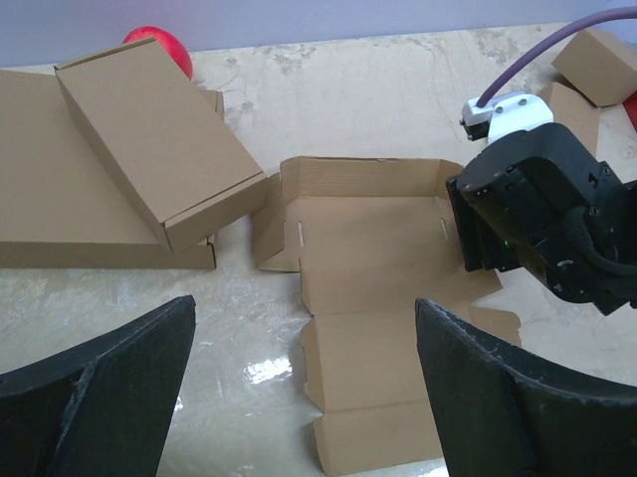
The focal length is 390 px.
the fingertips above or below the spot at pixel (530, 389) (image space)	Above.
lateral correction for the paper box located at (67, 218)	Left.
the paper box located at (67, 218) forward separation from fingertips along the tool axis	149 mm.
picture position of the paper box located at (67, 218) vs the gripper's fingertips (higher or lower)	Higher.
